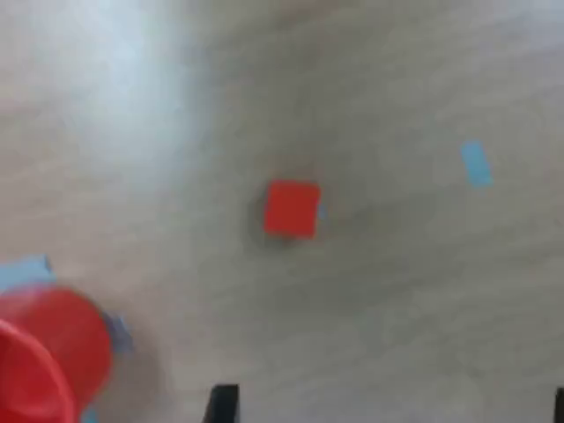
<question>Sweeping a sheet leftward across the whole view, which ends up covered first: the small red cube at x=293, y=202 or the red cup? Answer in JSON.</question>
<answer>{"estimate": "the small red cube"}</answer>
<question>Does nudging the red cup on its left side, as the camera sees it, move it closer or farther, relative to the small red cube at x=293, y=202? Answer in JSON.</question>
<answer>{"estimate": "closer"}</answer>
